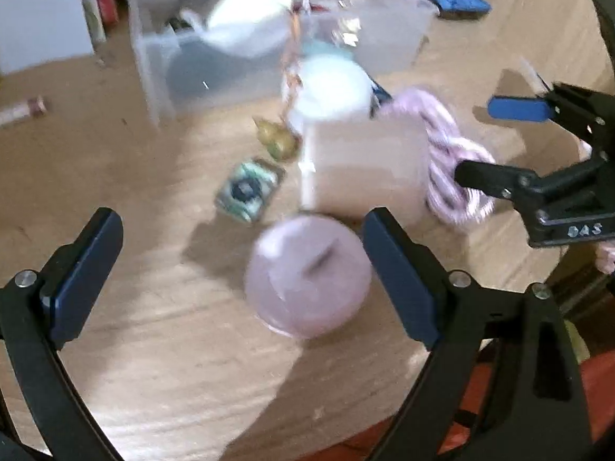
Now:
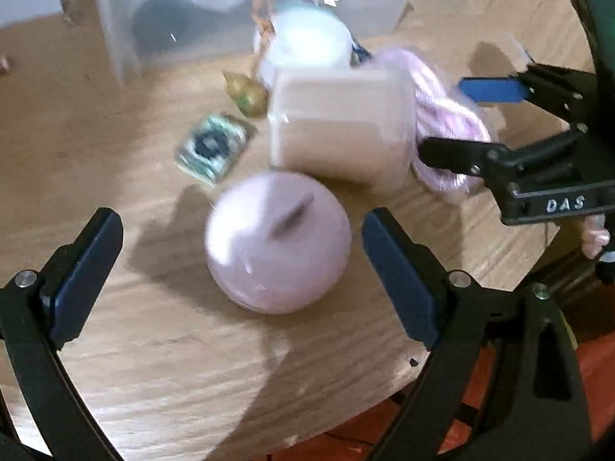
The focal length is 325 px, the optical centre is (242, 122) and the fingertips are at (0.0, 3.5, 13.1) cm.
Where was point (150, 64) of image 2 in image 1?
[183, 110]
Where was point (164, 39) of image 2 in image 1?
[197, 87]
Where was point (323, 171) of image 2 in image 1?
[346, 213]
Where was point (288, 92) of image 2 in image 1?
[316, 144]
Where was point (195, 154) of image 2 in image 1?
[232, 198]
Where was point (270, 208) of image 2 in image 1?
[300, 245]
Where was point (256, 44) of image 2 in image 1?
[284, 93]
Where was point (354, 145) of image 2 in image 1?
[374, 189]
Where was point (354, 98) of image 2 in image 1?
[374, 147]
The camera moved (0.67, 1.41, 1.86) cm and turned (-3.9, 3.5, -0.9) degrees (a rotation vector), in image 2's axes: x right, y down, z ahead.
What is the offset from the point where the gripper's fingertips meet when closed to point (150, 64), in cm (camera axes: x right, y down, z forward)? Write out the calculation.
Match in image 1: (183, 110)
Lens distortion: too large to triangulate
Depth by eye ≈ 21.8 cm
Right of the camera ≈ -6.5 cm
Down from the camera ≈ -4.1 cm
From the fingertips = (right, down, depth) - fingertips = (-6.5, -4.1, 21.8) - (0.0, 3.5, 13.1) = (-6.5, -7.6, 8.7) cm
Between the fingers? no
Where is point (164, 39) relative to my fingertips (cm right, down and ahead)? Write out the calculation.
Match in image 1: (197, 87)
Lens distortion: too large to triangulate
Depth by eye ≈ 20.3 cm
Right of the camera ≈ -5.1 cm
Down from the camera ≈ -5.5 cm
From the fingertips = (right, down, depth) - fingertips = (-5.1, -5.5, 20.3) - (0.0, 3.5, 13.1) = (-5.1, -9.0, 7.2) cm
Between the fingers? no
